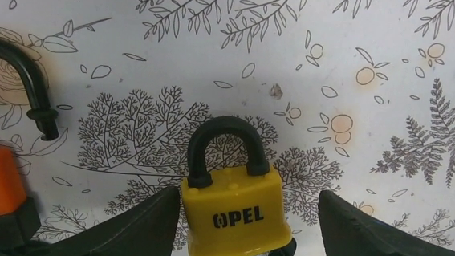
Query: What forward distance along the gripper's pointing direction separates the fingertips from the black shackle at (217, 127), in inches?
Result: 0.4 inches
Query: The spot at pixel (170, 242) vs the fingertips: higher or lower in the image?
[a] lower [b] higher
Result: a
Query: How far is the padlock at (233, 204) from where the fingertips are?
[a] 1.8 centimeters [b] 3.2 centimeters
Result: a
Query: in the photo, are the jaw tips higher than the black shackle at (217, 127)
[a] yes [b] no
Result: b
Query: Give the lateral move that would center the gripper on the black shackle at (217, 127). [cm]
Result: 1.3 centimeters to the left
